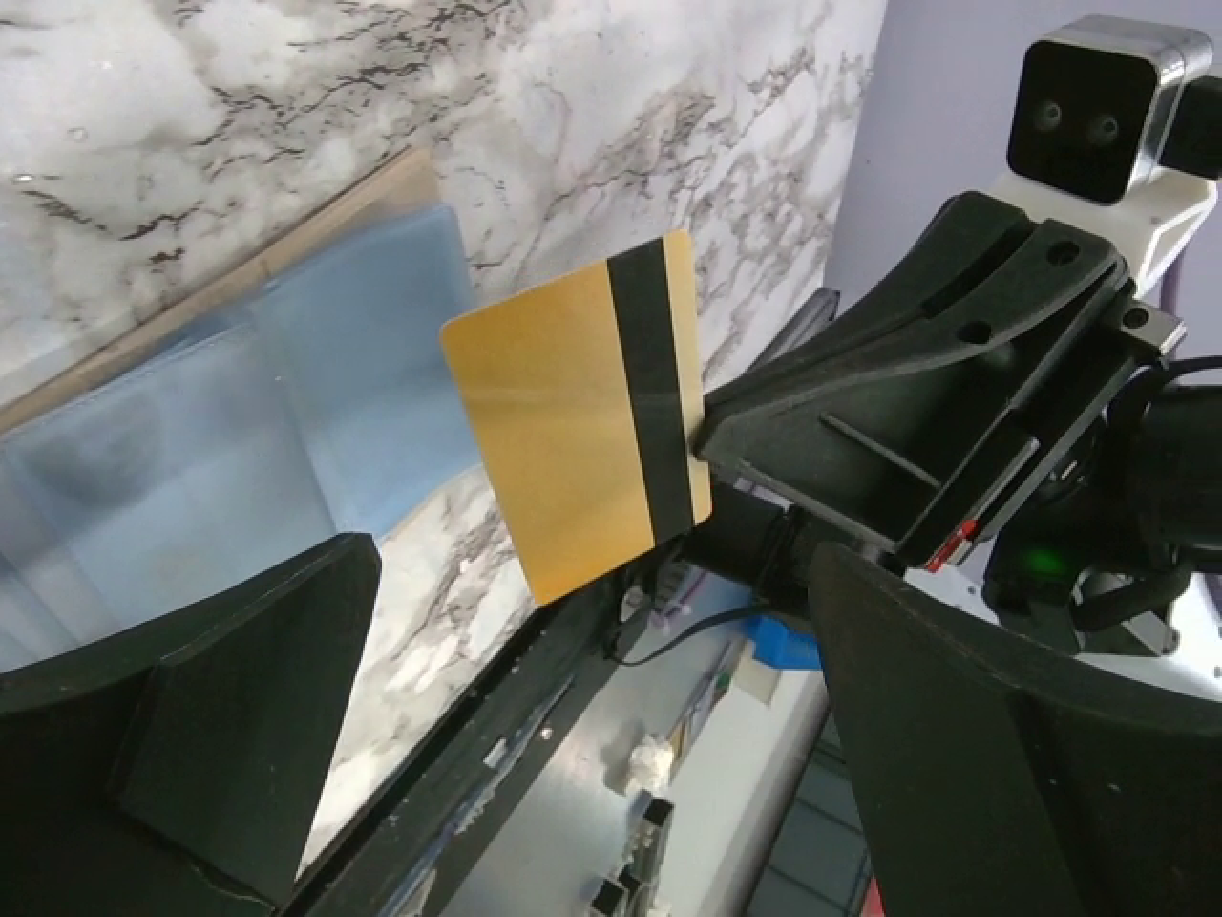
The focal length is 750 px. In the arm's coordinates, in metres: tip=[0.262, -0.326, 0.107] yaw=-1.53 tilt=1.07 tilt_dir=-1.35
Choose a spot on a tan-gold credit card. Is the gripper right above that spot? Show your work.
Tan-gold credit card: pixel (575, 371)
Going straight down, the gripper lands at: (290, 437)
Gap right in the picture ~ 0.023 m
Gap up in the picture ~ 0.027 m
Picture right, in the arm's axes = (cos(yaw), sin(yaw)) = (cos(-1.53), sin(-1.53)) = (0.041, -0.999)
Picture up, in the arm's axes = (-sin(yaw), cos(yaw)) = (0.999, 0.041)
Move = gap right * picture right + gap up * picture up = 0.023 * (0.041, -0.999) + 0.027 * (0.999, 0.041) = (0.028, -0.022) m
New position = tip + move = (0.262, -0.326) + (0.028, -0.022) = (0.290, -0.348) m
Length of the move = sqrt(0.028**2 + (-0.022)**2) = 0.036 m
Lined up (within 0.02 m)? 0.036 >= 0.02, so no
